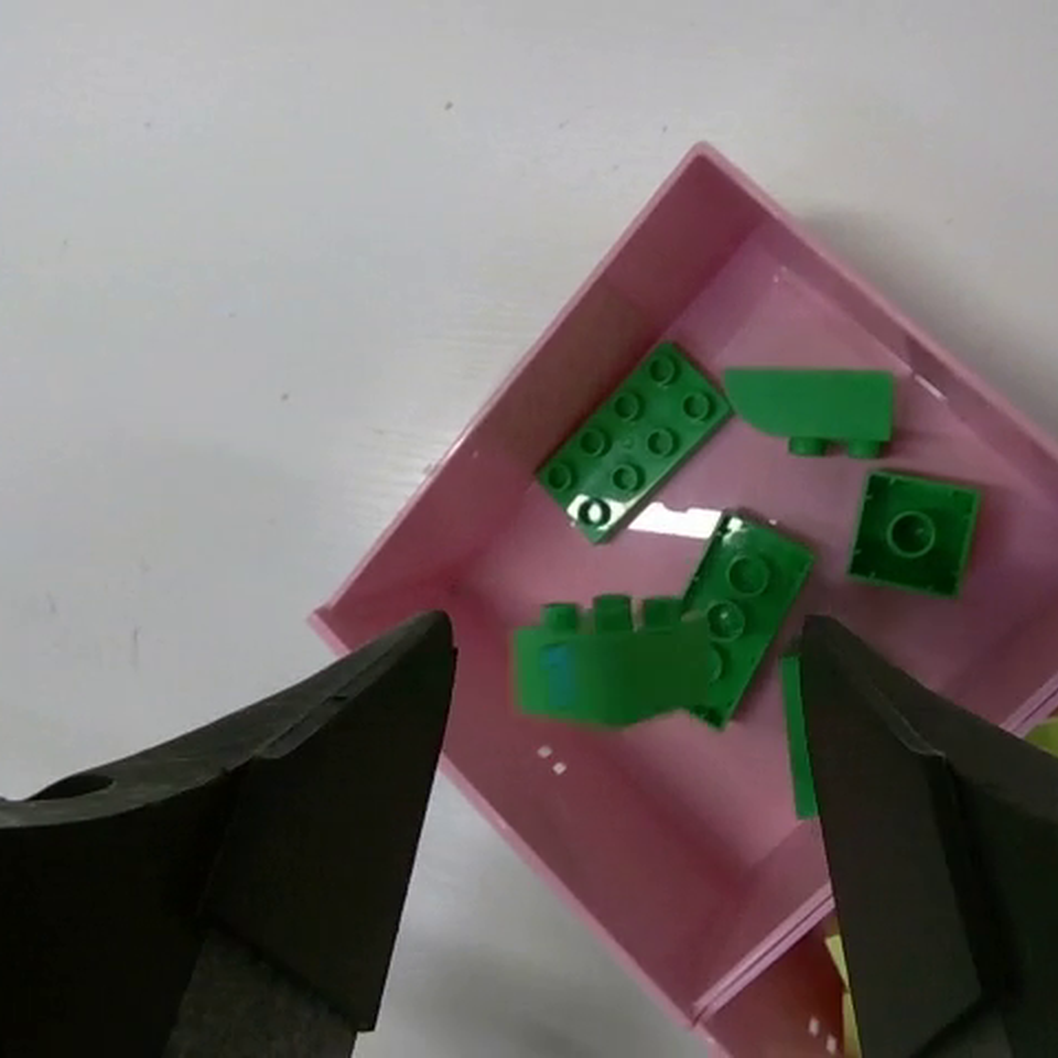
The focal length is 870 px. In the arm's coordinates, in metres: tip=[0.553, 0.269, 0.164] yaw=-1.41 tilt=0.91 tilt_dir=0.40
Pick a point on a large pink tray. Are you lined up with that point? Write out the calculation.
Large pink tray: at (461, 519)
Going straight down, the gripper lands at: (754, 586)
Offset right in the image: about -0.087 m
Offset up in the image: about 0.020 m
Image right, in the arm's axes = (cos(yaw), sin(yaw)) = (cos(-1.41), sin(-1.41)) = (0.160, -0.987)
Image up, in the arm's axes = (-sin(yaw), cos(yaw)) = (0.987, 0.160)
Move = offset right * image right + offset up * image up = -0.087 * (0.160, -0.987) + 0.020 * (0.987, 0.160) = (0.006, 0.089) m
Target = tip + move = (0.553, 0.269) + (0.006, 0.089) = (0.559, 0.358) m
Length of the move = sqrt(0.006^2 + 0.089^2) = 0.089 m
Lined up (within 0.02 m)? 0.089 >= 0.02, so no
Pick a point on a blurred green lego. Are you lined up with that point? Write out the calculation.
Blurred green lego: at (594, 673)
Going straight down, the gripper lands at: (754, 586)
Offset right in the image: about -0.016 m
Offset up in the image: about -0.013 m
Image right, in the arm's axes = (cos(yaw), sin(yaw)) = (cos(-1.41), sin(-1.41)) = (0.160, -0.987)
Image up, in the arm's axes = (-sin(yaw), cos(yaw)) = (0.987, 0.160)
Move = offset right * image right + offset up * image up = -0.016 * (0.160, -0.987) + (-0.013) * (0.987, 0.160) = (-0.015, 0.014) m
Target = tip + move = (0.553, 0.269) + (-0.015, 0.014) = (0.538, 0.283) m
Length of the move = sqrt((-0.015)^2 + 0.014^2) = 0.021 m
Lined up (within 0.02 m)? 0.021 >= 0.02, so no
